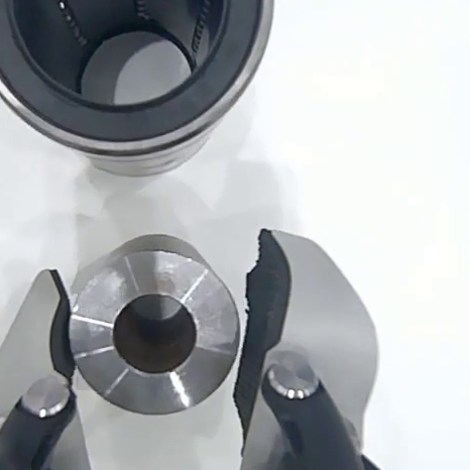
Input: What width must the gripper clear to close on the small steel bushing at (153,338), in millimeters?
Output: Best guess: 36 mm.
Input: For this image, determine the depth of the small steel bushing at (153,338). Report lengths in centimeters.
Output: 10.4 cm from the camera.
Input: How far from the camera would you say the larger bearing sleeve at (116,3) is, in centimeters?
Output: Looks like 12.1 cm.
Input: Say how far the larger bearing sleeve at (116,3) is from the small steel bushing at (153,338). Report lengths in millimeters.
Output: Just about 85 mm.
